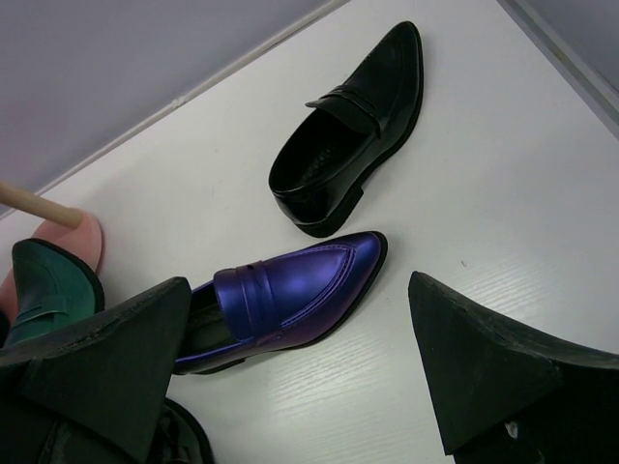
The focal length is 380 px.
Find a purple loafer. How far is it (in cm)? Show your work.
Pixel: (284, 302)
Endpoints: (267, 260), (292, 347)
Apparent span = √((292 − 267)² + (347 − 260)²) = 91 px
Real span ≈ 10.1 cm
Distance from the camera = focal length × real span / apparent span = 380 × 10.1 / 91 = 42.2 cm
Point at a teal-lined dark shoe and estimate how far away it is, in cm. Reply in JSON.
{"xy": [59, 289], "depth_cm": 46.4}
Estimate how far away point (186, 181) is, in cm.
60.6
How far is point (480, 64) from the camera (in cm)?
47.3
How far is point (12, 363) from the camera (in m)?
0.067
